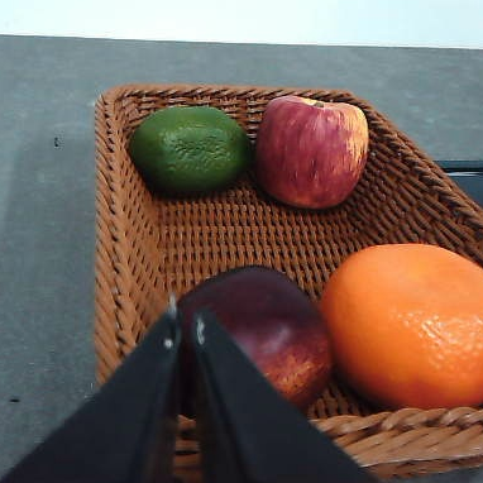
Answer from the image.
Input: relative to the camera, is the basket located at (x=159, y=244) farther or closer than the orange fruit located at (x=421, y=323)?
Output: Farther
Input: Seen from the wrist camera, is moving the basket located at (x=159, y=244) toward the orange fruit located at (x=421, y=323) a move to the right or to the left?
Output: Right
Input: Is the apple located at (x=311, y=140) located up or down from the orange fruit located at (x=421, y=323), as seen in the picture?
Output: Up
Input: Compared to the basket located at (x=159, y=244), is the apple down or up on screen?
Output: Up
Input: What horizontal direction, left or right, takes the apple to the orange fruit located at (x=421, y=323) in this picture?
Output: Right
Input: Would you say the apple is farther from the viewer than the orange fruit located at (x=421, y=323), or closer to the viewer?
Output: Farther
